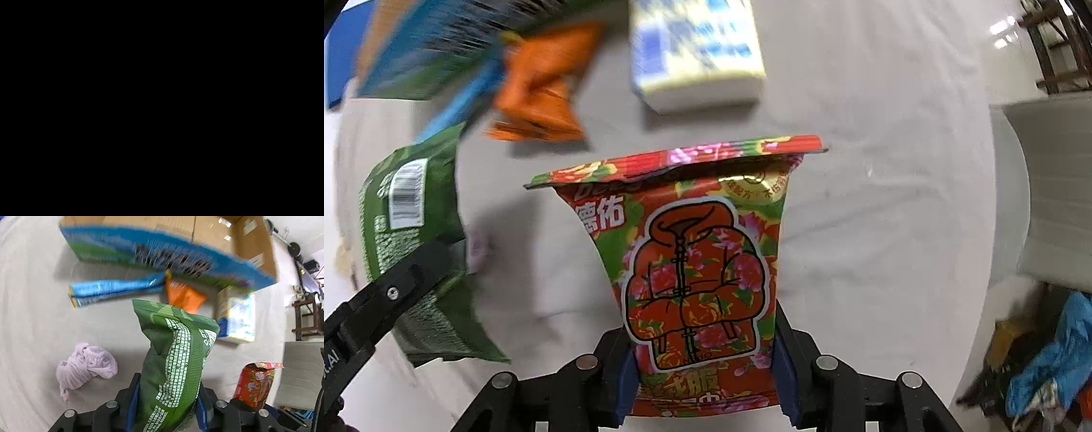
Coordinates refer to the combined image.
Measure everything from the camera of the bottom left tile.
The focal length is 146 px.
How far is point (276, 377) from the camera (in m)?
0.22
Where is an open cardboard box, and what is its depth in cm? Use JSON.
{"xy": [178, 219], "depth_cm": 18.6}
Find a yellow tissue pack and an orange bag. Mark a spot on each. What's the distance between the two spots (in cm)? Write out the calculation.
Yellow tissue pack: at (237, 317), depth ≈ 17.9 cm
Orange bag: at (185, 296), depth ≈ 17.8 cm
Gap in the image plane ≈ 7.7 cm
Depth gap = 17.9 − 17.8 = 0.1 cm
Total distance = √(gap in the image plane² + depth gap²) = √(7.7² + 0.1²) = 7.7 cm
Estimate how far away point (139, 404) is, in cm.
8.9
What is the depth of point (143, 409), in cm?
8.5
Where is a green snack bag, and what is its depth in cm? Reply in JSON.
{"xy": [175, 366], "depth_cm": 8.0}
